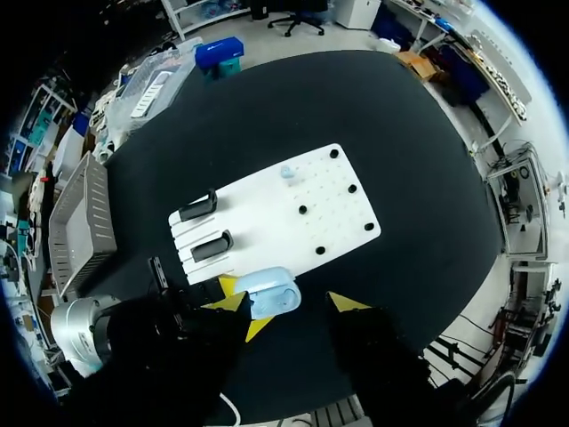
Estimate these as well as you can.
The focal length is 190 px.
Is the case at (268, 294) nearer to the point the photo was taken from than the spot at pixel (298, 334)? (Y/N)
Y.

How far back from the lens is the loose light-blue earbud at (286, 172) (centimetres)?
About 23.2 cm.

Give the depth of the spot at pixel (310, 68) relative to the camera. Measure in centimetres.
About 30.6 cm.

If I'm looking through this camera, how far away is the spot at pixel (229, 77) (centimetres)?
About 30.4 cm.

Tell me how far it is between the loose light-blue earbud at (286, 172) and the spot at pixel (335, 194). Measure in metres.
About 0.080 m.

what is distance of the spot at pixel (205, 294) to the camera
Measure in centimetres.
About 14.3 cm.

